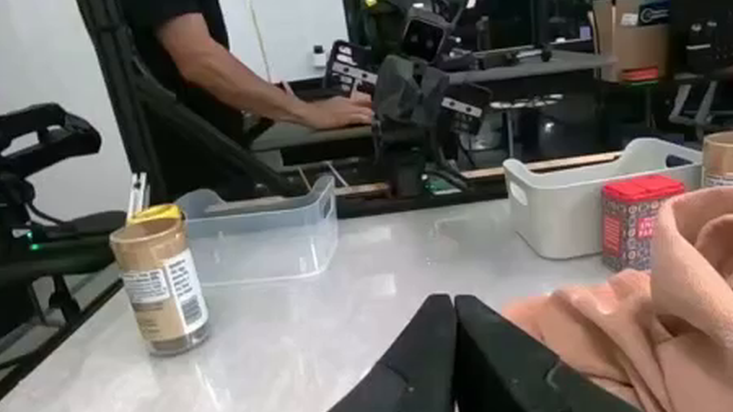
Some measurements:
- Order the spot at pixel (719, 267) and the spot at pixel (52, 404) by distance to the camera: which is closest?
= spot at pixel (719, 267)
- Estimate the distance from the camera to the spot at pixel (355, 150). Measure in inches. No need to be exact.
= 46
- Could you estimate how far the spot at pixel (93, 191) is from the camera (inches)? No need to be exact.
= 124
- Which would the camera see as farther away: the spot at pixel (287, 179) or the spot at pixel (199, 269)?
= spot at pixel (287, 179)
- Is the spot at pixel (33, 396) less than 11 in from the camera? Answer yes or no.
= no
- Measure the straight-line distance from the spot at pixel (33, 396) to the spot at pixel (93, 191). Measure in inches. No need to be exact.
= 118
